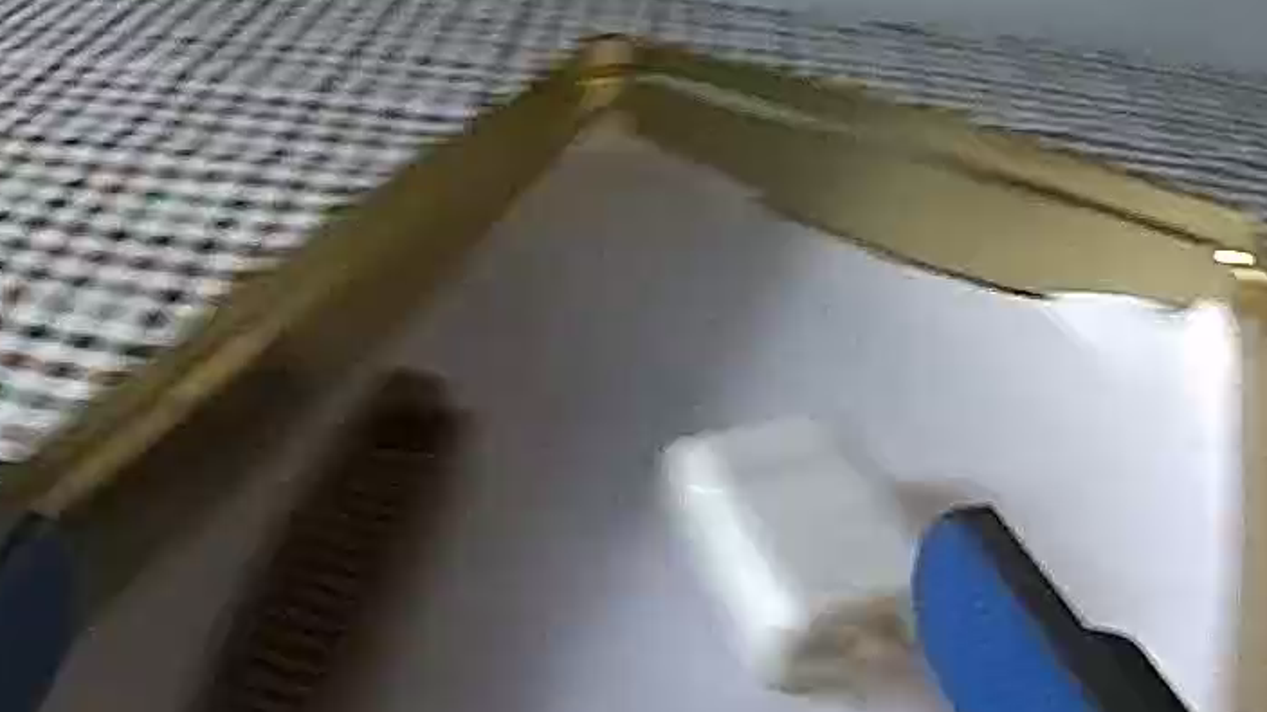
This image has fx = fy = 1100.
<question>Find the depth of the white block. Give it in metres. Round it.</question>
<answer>0.17</answer>
